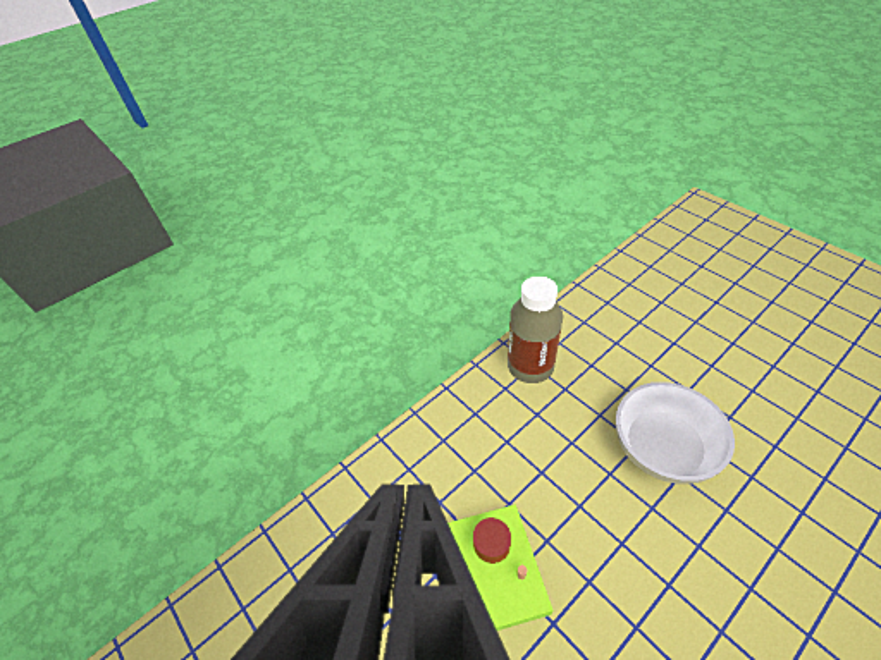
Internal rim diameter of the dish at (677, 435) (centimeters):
8.7 centimeters
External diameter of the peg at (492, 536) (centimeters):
2.9 centimeters
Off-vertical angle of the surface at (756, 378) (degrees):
90 deg
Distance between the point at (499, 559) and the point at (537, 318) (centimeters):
19.6 centimeters
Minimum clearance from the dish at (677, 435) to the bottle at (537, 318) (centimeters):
7.3 centimeters
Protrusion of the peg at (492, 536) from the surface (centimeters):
1.6 centimeters
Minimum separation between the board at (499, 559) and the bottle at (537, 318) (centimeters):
12.9 centimeters
